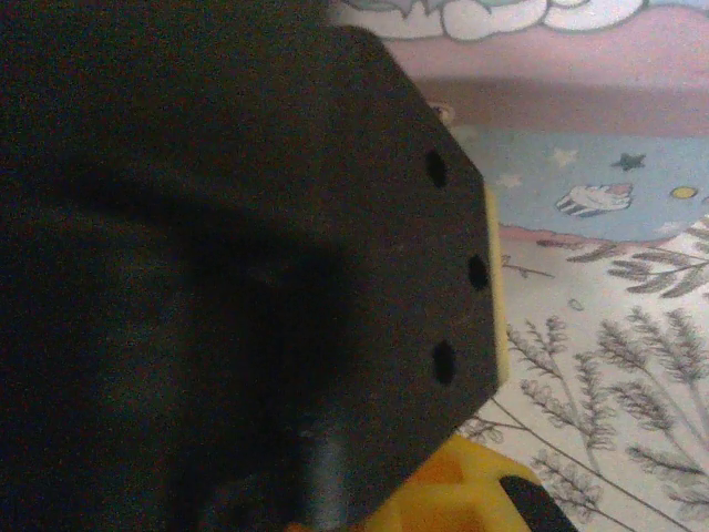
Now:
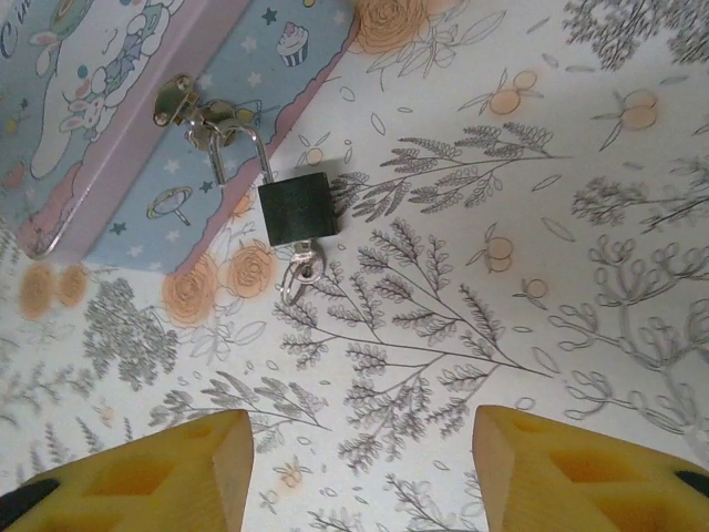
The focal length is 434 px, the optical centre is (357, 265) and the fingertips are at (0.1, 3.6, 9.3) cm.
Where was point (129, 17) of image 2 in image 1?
out of view
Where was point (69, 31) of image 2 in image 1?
out of view
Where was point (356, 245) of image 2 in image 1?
[601, 314]
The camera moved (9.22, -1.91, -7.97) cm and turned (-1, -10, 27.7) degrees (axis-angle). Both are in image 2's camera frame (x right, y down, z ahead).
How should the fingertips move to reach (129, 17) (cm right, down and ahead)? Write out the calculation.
Same point in image 1: out of view, so can't triangulate
Depth by eye: about 16.9 cm
Right of the camera: about -9.0 cm
Down from the camera: about -9.8 cm
Offset = (right, down, depth) - fingertips = (-9.0, -9.8, 16.9) - (0.1, 3.6, 9.3) = (-9.1, -13.4, 7.6) cm
Between the fingers? no
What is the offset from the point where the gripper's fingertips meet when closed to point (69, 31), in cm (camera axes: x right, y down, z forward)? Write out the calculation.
Same point in image 1: out of view, so can't triangulate
Depth by eye: about 18.6 cm
Right of the camera: about -12.5 cm
Down from the camera: about -10.2 cm
Offset = (right, down, depth) - fingertips = (-12.5, -10.2, 18.6) - (0.1, 3.6, 9.3) = (-12.6, -13.8, 9.3) cm
Between the fingers? no
